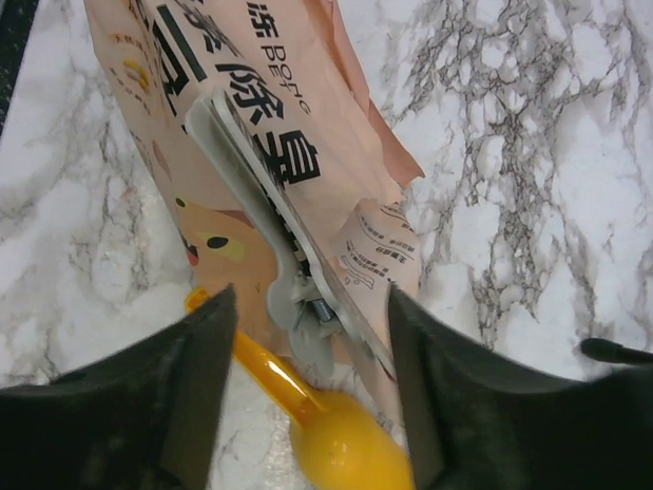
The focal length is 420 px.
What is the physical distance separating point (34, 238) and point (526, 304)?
372mm

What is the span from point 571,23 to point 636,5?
7.5 centimetres

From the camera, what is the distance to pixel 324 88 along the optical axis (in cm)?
19.3

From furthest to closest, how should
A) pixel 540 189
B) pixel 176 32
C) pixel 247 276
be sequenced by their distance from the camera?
pixel 540 189 → pixel 247 276 → pixel 176 32

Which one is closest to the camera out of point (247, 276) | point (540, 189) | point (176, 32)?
point (176, 32)

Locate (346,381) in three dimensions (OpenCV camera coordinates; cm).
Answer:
(1.5, 10.1, 30.5)

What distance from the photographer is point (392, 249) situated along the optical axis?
8.97 inches

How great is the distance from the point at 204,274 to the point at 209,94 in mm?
115

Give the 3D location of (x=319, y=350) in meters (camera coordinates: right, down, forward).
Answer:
(-0.003, 0.038, 0.150)

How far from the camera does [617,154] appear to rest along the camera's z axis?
0.365 m

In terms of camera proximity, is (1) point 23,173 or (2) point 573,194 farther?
(2) point 573,194

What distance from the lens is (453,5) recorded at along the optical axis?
0.356 m

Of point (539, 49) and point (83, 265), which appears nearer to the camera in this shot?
point (83, 265)

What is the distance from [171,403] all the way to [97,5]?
162 millimetres

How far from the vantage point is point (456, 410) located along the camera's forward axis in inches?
2.78

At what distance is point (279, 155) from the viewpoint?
14.1cm

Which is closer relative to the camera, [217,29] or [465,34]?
[217,29]

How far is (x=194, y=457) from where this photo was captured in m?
0.100

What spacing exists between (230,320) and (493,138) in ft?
0.966

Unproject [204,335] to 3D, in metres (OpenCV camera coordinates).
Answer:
(-0.032, 0.024, 0.109)

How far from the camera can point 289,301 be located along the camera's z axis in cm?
13.6

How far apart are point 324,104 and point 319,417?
0.640ft

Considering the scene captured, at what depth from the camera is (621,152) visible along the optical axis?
36.6 centimetres
